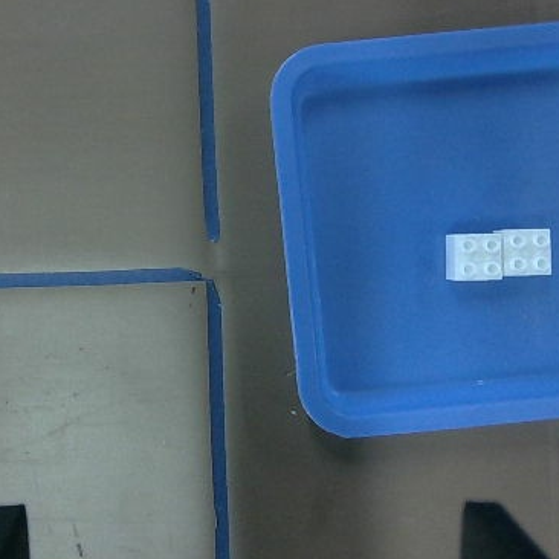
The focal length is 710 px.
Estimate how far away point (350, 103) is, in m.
0.51
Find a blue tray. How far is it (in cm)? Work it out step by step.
Location: (414, 139)
Endpoints: (471, 30), (507, 421)
Size in the image = √((507 − 471)² + (421 − 30)²) = 393 px
Actual size ≈ 26.3 cm
Depth = focal length × actual size ÷ size in the image = 710 × 26.3 ÷ 393 = 47.5 cm
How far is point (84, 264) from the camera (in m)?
0.51
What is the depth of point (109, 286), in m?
0.51
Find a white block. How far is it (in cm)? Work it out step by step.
Location: (472, 254)
Endpoints: (446, 257), (501, 257)
Size in the image = 501 − 446 = 55 px
Actual size ≈ 3.7 cm
Depth = focal length × actual size ÷ size in the image = 710 × 3.7 ÷ 55 = 47.8 cm
